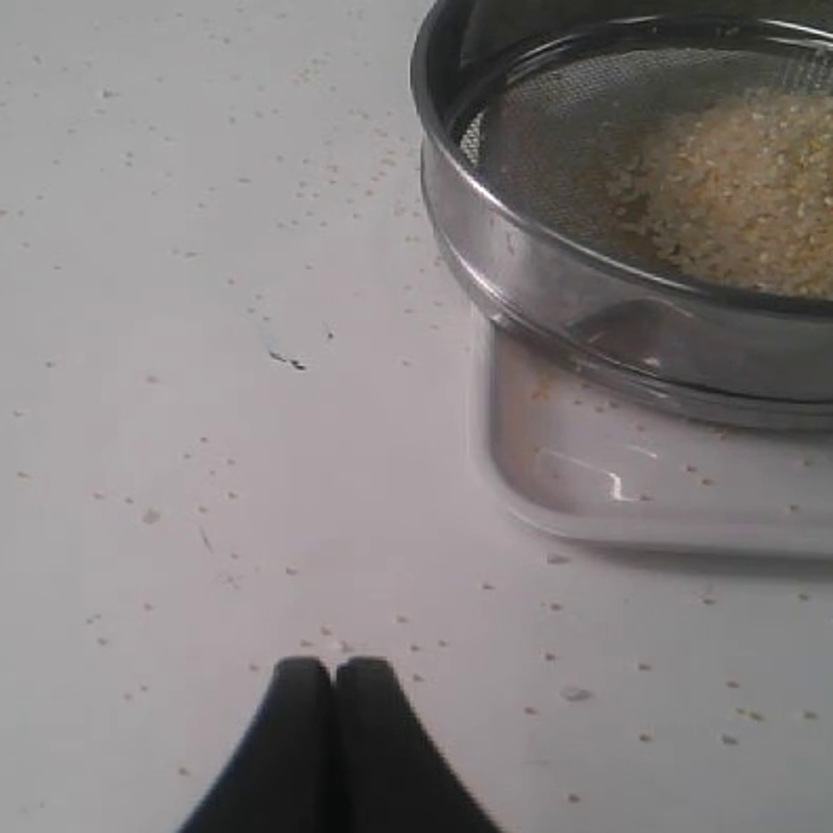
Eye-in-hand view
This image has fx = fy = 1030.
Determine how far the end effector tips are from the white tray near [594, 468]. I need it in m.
0.181 metres.
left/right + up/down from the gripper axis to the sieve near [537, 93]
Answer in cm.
Right 7.7 centimetres, up 6.3 centimetres.
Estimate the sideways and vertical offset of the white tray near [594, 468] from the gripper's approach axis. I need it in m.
Right 0.074 metres, down 0.029 metres.
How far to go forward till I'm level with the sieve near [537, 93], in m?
0.293 metres.
